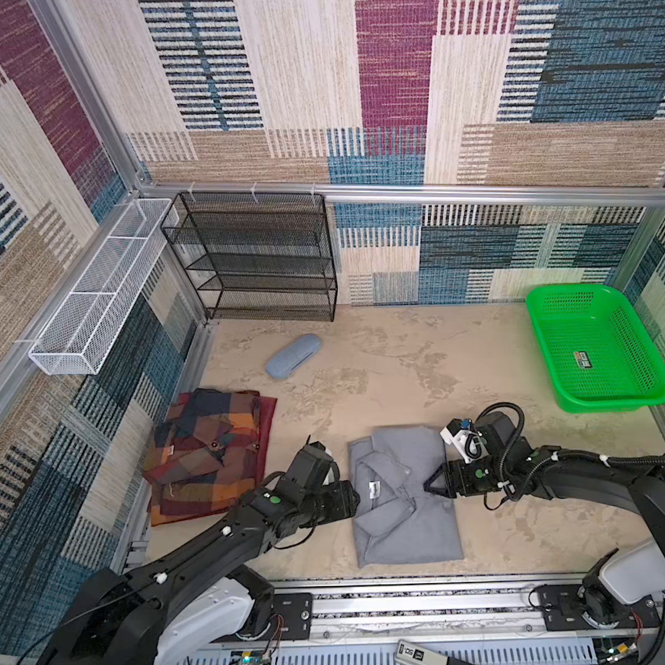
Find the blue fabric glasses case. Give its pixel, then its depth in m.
(304, 347), 1.113 m
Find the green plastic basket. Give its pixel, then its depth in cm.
(596, 355), 111.8 cm
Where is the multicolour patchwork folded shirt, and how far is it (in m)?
(174, 439), 0.919 m
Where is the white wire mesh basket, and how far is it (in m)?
(84, 327), 0.730 m
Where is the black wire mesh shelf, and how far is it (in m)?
(247, 256), 1.131 m
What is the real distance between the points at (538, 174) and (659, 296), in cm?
42.9
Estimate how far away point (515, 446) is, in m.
0.729
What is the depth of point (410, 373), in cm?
109.5
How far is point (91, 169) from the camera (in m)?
0.826
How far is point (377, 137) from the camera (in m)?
0.896
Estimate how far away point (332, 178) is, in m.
0.963
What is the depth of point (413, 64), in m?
0.783
